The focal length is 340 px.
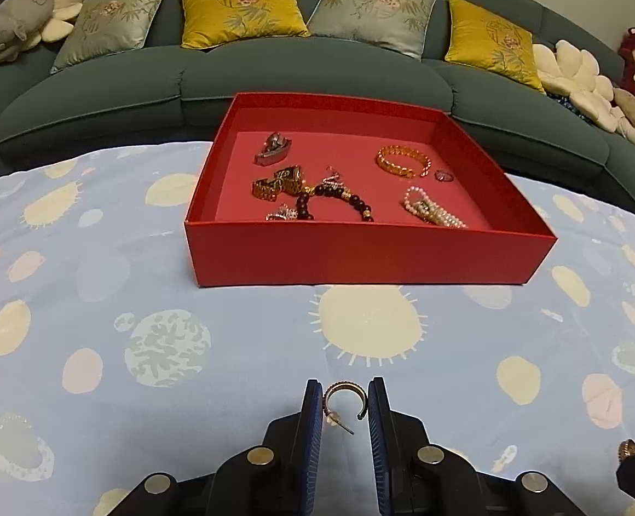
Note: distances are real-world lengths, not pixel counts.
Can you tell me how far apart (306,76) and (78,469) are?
84.4 cm

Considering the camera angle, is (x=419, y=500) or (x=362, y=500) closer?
(x=419, y=500)

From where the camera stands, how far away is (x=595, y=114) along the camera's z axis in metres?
0.94

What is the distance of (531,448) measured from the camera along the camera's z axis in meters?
0.14

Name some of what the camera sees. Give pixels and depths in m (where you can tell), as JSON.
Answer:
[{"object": "gold hoop earring", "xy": [343, 402]}, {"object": "red tray", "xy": [368, 263], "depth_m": 0.200}]

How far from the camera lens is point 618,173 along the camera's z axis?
81.6 cm

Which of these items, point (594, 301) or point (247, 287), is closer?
point (247, 287)

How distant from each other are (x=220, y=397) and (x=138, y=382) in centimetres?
4.8

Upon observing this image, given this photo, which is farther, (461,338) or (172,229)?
(172,229)

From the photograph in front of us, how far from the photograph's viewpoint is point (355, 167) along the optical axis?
32.6 cm

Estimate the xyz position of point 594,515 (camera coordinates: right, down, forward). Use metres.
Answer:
(0.157, 0.141, 0.100)

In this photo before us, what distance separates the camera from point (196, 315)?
0.611 ft

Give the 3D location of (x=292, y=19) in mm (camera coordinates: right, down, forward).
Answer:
(-105, -821, 953)

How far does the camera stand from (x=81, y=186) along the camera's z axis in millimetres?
276

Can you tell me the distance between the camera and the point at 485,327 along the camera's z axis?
197mm

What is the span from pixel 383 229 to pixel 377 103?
0.24 meters

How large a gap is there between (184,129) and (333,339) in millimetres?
840

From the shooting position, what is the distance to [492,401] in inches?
6.25
